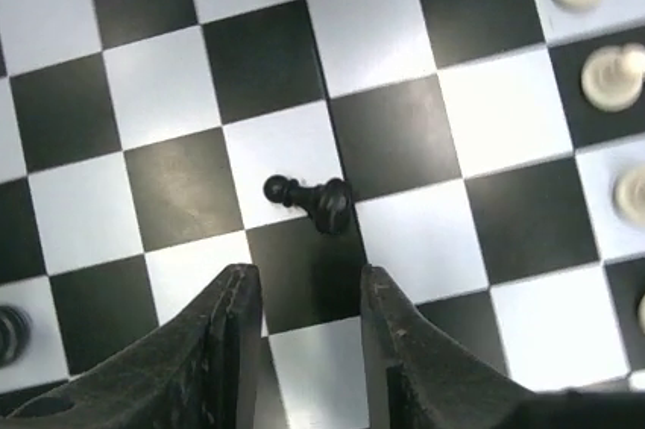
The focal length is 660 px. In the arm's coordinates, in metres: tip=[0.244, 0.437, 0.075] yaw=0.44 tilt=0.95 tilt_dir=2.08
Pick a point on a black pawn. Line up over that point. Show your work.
Black pawn: at (325, 199)
Spot straight below the gripper: (328, 271)
Offset right in the picture ~ 0.000 m
Offset up in the picture ~ 0.020 m
Picture right, in the arm's axes = (cos(yaw), sin(yaw)) = (cos(0.44), sin(0.44)) = (0.905, 0.426)
Picture up, in the arm's axes = (-sin(yaw), cos(yaw)) = (-0.426, 0.905)
Move = offset right * picture right + offset up * picture up = 0.000 * (0.905, 0.426) + 0.020 * (-0.426, 0.905) = (-0.009, 0.018) m
Goal = tip + move = (0.244, 0.437) + (-0.009, 0.018) = (0.235, 0.455) m
Length of the move = sqrt((-0.009)**2 + 0.018**2) = 0.02012 m
Lined up before moving (within 0.02 m)? 0.02012 >= 0.02, so no
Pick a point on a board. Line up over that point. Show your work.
Board: at (286, 17)
Spot straight below the gripper: (328, 271)
Offset right in the picture ~ -0.012 m
Offset up in the picture ~ 0.074 m
Picture right, in the arm's axes = (cos(yaw), sin(yaw)) = (cos(0.44), sin(0.44)) = (0.905, 0.426)
Picture up, in the arm's axes = (-sin(yaw), cos(yaw)) = (-0.426, 0.905)
Move = offset right * picture right + offset up * picture up = -0.012 * (0.905, 0.426) + 0.074 * (-0.426, 0.905) = (-0.042, 0.062) m
Goal = tip + move = (0.244, 0.437) + (-0.042, 0.062) = (0.202, 0.499) m
Length of the move = sqrt((-0.042)**2 + 0.062**2) = 0.075 m
Lined up before moving (within 0.02 m)? 0.075 >= 0.02, so no
